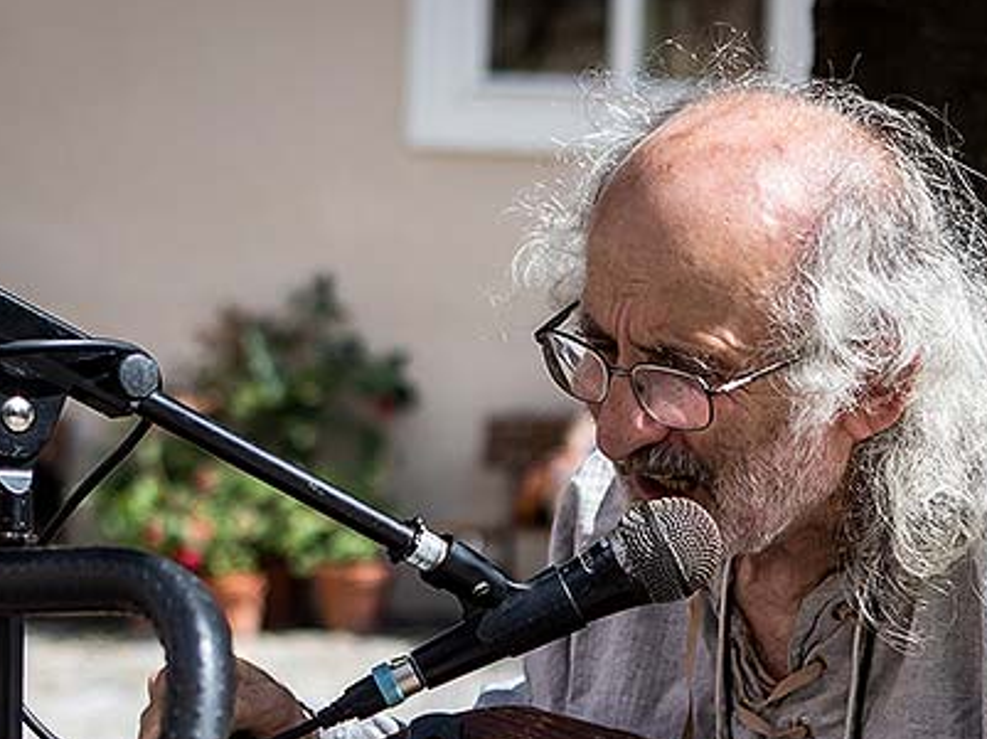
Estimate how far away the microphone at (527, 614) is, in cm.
215.8
